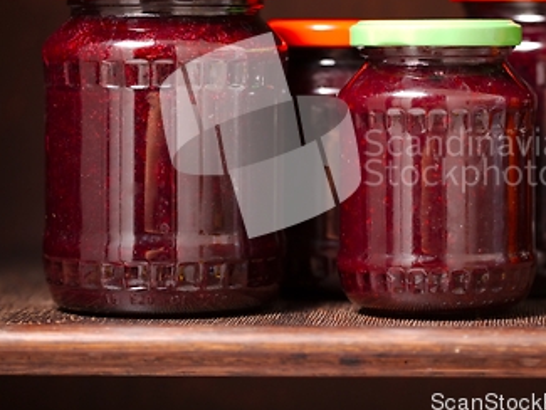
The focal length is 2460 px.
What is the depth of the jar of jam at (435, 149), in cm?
94.1
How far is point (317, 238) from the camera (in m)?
0.999
